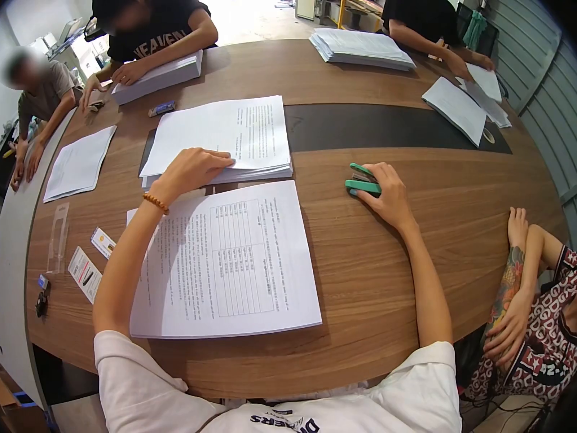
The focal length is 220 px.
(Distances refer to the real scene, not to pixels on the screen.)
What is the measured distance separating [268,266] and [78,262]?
0.434 m

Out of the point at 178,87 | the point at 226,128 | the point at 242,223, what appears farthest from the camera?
the point at 178,87

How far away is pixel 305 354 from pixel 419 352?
0.181 m

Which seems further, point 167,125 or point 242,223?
point 167,125

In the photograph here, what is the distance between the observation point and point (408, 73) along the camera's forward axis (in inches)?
22.32

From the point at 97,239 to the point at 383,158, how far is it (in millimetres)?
627

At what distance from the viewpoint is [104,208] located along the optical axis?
372 millimetres

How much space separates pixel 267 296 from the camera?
27.8 centimetres

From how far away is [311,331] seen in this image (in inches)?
12.00

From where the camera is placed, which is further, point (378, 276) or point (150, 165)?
point (150, 165)

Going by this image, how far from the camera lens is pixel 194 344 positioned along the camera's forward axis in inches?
11.48

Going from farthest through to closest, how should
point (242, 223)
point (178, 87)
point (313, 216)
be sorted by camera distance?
point (178, 87) > point (313, 216) > point (242, 223)

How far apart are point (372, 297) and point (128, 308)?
362mm

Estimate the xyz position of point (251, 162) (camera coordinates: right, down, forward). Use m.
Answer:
(-0.066, -0.099, 0.396)

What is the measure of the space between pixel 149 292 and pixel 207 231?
0.133 metres

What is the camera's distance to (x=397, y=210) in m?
0.343

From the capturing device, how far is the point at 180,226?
12.34 inches

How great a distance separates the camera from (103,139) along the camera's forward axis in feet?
1.430

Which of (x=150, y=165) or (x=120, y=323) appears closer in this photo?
(x=120, y=323)

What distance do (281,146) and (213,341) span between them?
36.1 cm

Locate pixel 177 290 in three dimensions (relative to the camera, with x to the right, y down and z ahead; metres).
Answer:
(-0.157, 0.106, 0.277)

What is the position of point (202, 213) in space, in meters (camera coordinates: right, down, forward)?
(-0.132, -0.004, 0.324)

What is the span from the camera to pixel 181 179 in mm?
296
